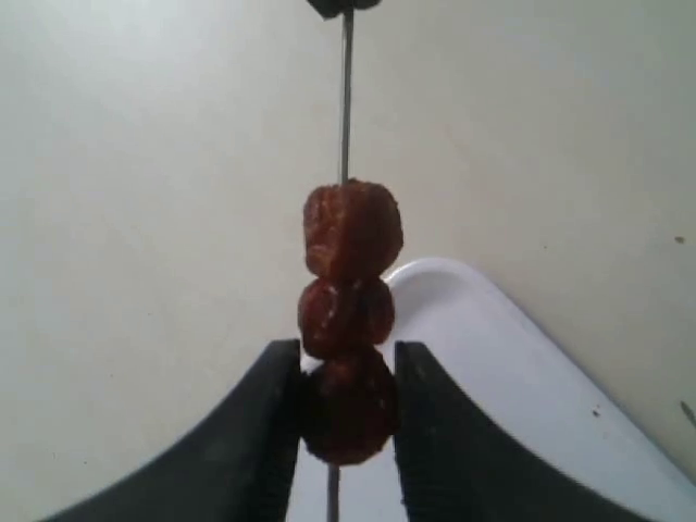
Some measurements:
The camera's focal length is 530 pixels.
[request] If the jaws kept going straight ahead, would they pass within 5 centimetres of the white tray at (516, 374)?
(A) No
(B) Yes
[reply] A
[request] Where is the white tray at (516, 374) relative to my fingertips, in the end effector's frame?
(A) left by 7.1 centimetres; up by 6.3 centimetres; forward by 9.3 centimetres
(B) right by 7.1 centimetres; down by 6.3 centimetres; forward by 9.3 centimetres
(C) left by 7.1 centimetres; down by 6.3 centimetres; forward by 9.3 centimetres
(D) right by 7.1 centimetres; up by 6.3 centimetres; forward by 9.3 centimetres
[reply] B
